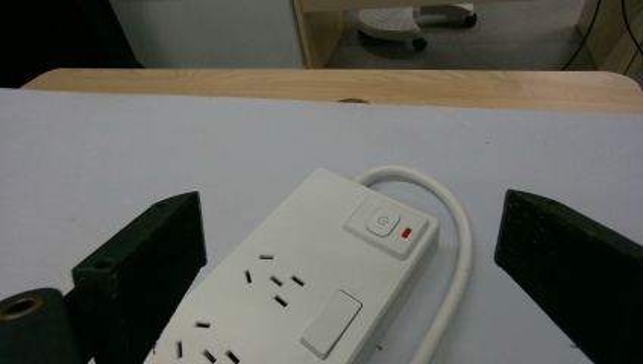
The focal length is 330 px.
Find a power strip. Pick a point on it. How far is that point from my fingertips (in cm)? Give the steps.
Where the fingertips would meet: at (347, 201), depth ≈ 11.2 cm
Power strip: at (297, 302), depth ≈ 15.6 cm
Ahead = object depth - fingertip depth = 15.6 - 11.2 = 4.4 cm
Right of the fingertips ≈ -2.0 cm
Down from the fingertips ≈ 5.1 cm
Distance = √(ahead² + right² + down²) = √(4.4² + (-2.0)² + 5.1²) = 7.0 cm
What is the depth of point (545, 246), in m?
0.078
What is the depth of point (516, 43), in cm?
142.8
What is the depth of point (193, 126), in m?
0.316
